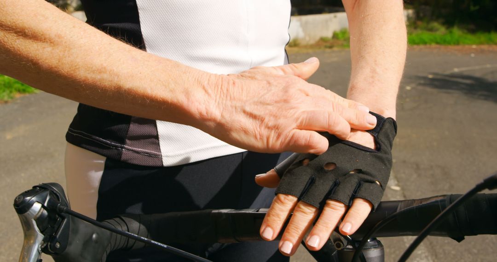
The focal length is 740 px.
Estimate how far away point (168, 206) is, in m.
0.739
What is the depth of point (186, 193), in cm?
73.7
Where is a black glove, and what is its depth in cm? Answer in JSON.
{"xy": [342, 169], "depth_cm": 61.1}
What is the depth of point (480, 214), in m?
0.568
